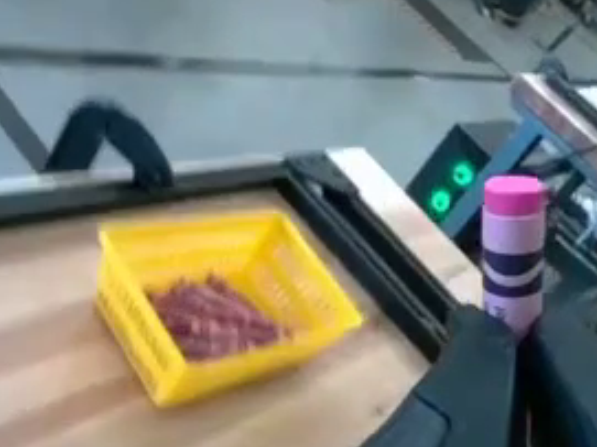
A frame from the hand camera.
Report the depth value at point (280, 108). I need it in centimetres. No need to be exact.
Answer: about 276 centimetres
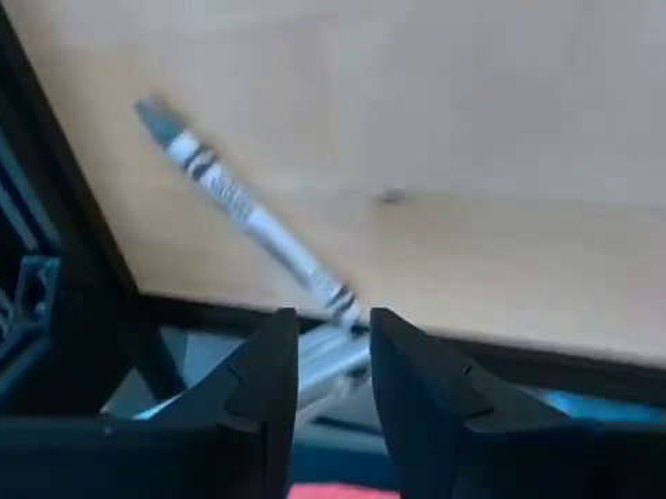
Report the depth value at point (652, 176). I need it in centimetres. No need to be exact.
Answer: about 10 centimetres
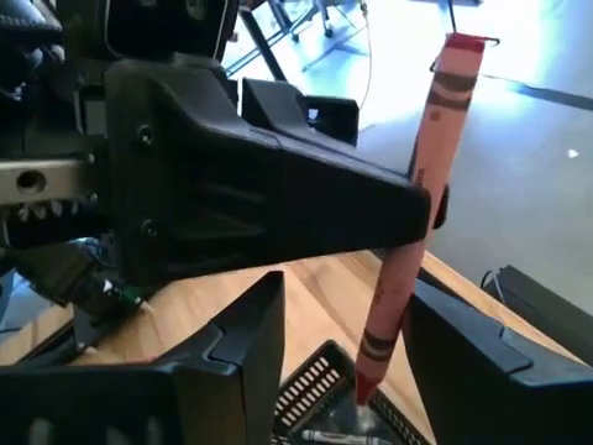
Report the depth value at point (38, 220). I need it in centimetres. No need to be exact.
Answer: about 11 centimetres
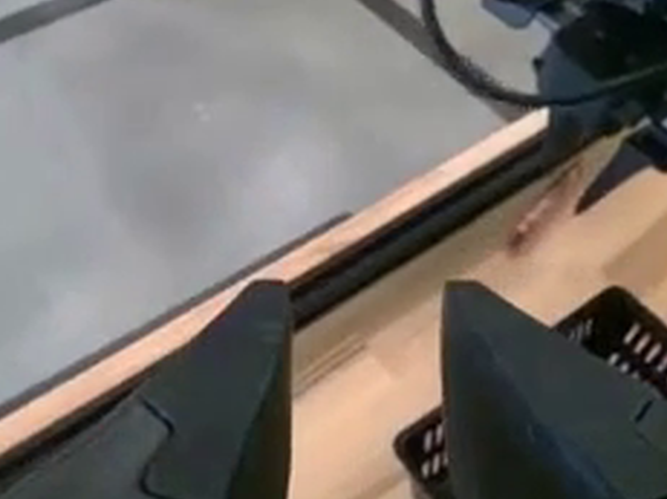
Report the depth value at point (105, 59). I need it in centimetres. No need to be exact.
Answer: about 188 centimetres
